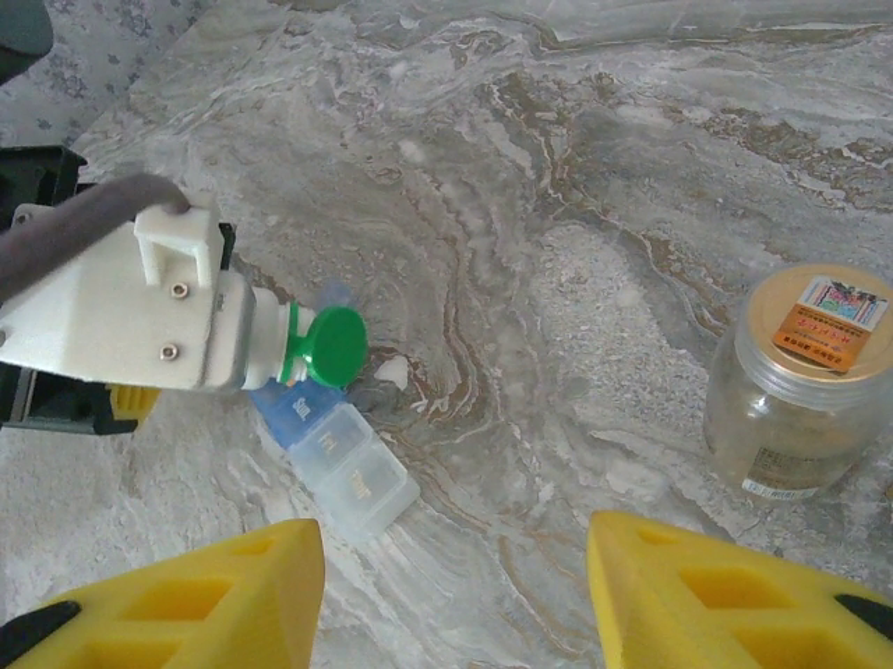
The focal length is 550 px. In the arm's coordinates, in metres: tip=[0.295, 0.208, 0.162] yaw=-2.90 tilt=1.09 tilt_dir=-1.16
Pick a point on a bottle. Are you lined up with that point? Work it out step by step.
Bottle: pixel (801, 372)
Going straight down, the gripper lands at: (574, 638)
Error right in the image ~ 0.078 m
Error up in the image ~ 0.047 m
Image right, in the arm's axes = (cos(yaw), sin(yaw)) = (cos(-2.90), sin(-2.90)) = (-0.971, -0.239)
Image up, in the arm's axes = (-sin(yaw), cos(yaw)) = (0.239, -0.971)
Move = error right * image right + error up * image up = 0.078 * (-0.971, -0.239) + 0.047 * (0.239, -0.971) = (-0.065, -0.064) m
Target = tip + move = (0.295, 0.208) + (-0.065, -0.064) = (0.230, 0.144) m
Distance to move = sqrt((-0.065)**2 + (-0.064)**2) = 0.091 m
Lined up (within 0.02 m)? 0.091 >= 0.02, so no
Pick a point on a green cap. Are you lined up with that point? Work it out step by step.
Green cap: pixel (332, 349)
Going straight down, the gripper lands at: (574, 638)
Error right in the image ~ -0.089 m
Error up in the image ~ 0.121 m
Image right, in the arm's axes = (cos(yaw), sin(yaw)) = (cos(-2.90), sin(-2.90)) = (-0.971, -0.239)
Image up, in the arm's axes = (-sin(yaw), cos(yaw)) = (0.239, -0.971)
Move = error right * image right + error up * image up = -0.089 * (-0.971, -0.239) + 0.121 * (0.239, -0.971) = (0.115, -0.096) m
Target = tip + move = (0.295, 0.208) + (0.115, -0.096) = (0.410, 0.112) m
Distance to move = sqrt(0.115**2 + (-0.096)**2) = 0.150 m
Lined up (within 0.02 m)? 0.150 >= 0.02, so no
